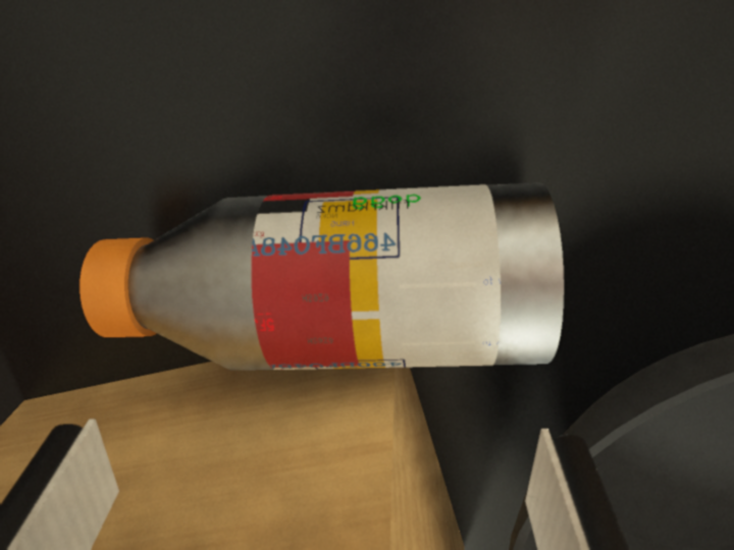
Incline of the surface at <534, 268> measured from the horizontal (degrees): 31
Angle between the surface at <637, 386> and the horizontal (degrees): 64
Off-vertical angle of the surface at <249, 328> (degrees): 89
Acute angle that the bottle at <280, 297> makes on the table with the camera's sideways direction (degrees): 4
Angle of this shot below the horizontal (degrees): 63
